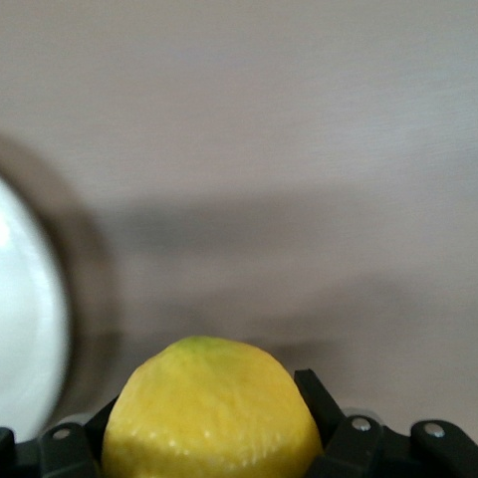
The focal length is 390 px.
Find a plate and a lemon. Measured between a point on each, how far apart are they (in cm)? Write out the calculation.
Plate: pixel (0, 303), depth ≈ 20.4 cm
Lemon: pixel (210, 408), depth ≈ 10.4 cm
Offset in the image plane ≈ 12.4 cm
Depth offset = 20.4 - 10.4 = 10.0 cm
Straight-line distance = √(offset in the image plane² + depth offset²) = √(12.4² + 10.0²) = 15.9 cm
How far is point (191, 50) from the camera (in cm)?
17.9
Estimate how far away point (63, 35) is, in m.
0.19
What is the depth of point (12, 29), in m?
0.19
